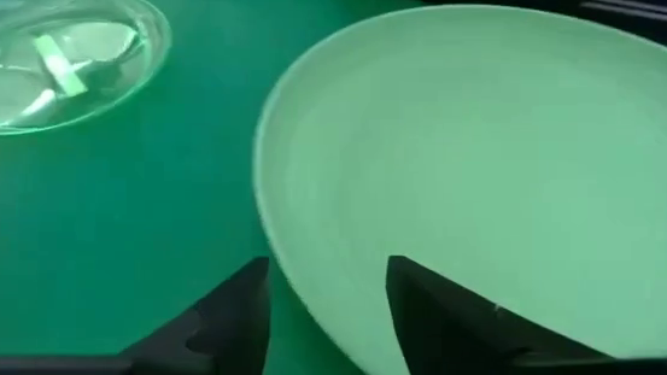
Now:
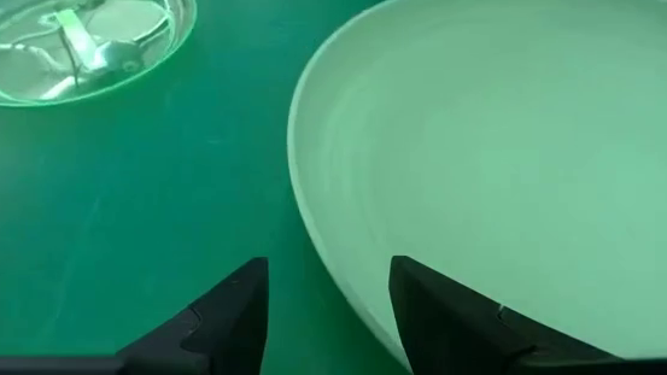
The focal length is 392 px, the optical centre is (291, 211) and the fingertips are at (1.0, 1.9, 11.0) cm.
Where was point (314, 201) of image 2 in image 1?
[279, 216]
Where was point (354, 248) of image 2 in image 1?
[317, 265]
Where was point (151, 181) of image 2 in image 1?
[131, 202]
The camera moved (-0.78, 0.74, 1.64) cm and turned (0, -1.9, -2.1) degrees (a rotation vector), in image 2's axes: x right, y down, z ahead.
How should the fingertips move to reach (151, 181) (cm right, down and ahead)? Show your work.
In image 1: (131, 202)
Lens distortion: small
With the camera's turn undone = (131, 202) rotated by (0, 1.9, 2.1) degrees = (146, 197)
Parallax in y = 197 − 181 = 16 px
Pixels from centre = 197 − 211 = -14 px
Depth = (focal length × move down − pixels from centre × move ahead) / parallax = (392 × 0.74 − (-14) × 1.64) / 16 = (290.08 − (-22.96)) / 16 = 313.04 / 16 = 19.6 cm
Right of the camera = (x − centre x) × depth / focal length = (151 − 291) × 19.6 / 392 = -7.0 cm
Down from the camera = (y − centre y) × depth / focal length = (181 − 211) × 19.6 / 392 = -1.5 cm
Offset = (right, down, depth) − fingertips = (-7.0, -1.5, 19.6) − (1.0, 1.9, 11.0) = (-8.0, -3.4, 8.6) cm
Between the fingers? no
